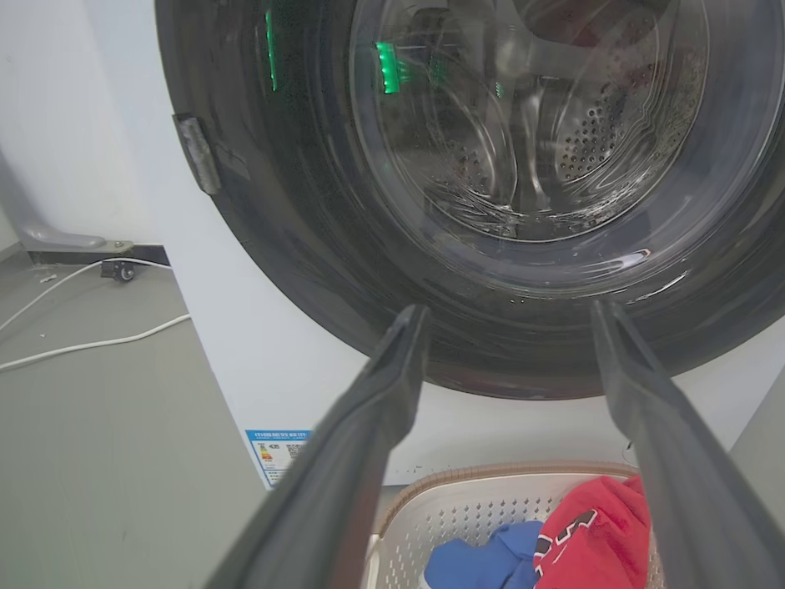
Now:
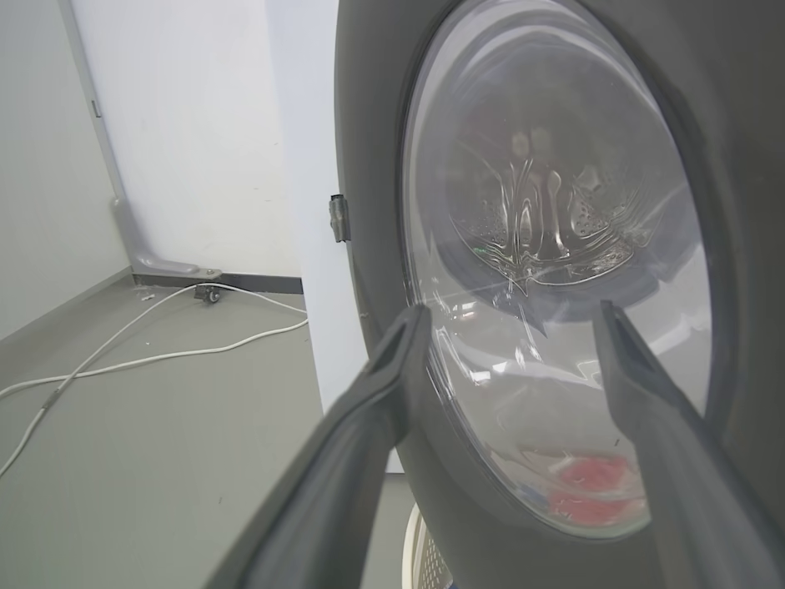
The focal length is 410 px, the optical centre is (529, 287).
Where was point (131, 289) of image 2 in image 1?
[28, 270]
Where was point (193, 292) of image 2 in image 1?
[99, 270]
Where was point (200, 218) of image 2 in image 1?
[97, 178]
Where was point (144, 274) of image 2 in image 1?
[39, 250]
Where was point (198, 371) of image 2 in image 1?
[103, 367]
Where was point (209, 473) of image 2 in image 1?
[109, 500]
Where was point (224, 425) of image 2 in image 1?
[131, 435]
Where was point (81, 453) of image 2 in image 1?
out of view
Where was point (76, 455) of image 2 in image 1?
out of view
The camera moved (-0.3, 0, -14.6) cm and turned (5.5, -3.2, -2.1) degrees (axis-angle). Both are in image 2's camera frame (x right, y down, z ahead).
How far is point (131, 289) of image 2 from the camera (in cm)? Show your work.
Same point in image 1: (28, 270)
Lens distortion: too large to triangulate
Depth ≈ 103.6 cm
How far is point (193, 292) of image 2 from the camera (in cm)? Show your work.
Same point in image 1: (99, 270)
Lens distortion: too large to triangulate
Depth ≈ 106.1 cm
